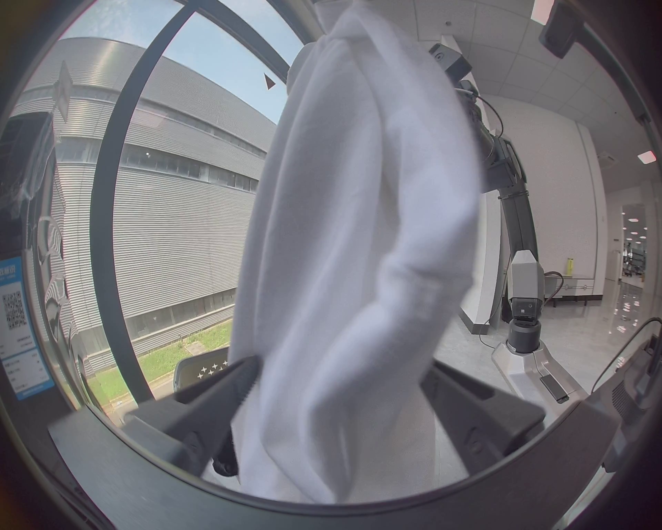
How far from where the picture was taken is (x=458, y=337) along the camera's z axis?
117.1cm

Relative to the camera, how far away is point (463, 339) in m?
1.127

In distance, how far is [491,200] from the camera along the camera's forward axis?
101.7 cm

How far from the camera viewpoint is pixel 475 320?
3.872 ft

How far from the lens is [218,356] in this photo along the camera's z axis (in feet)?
1.694

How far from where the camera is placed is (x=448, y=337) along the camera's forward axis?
3.833ft

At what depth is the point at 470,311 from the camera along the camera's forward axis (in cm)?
129.2

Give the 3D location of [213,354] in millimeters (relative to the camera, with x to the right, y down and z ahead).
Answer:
(-400, 304, 503)

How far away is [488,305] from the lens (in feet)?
3.681

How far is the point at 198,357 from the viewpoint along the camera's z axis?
47.3cm
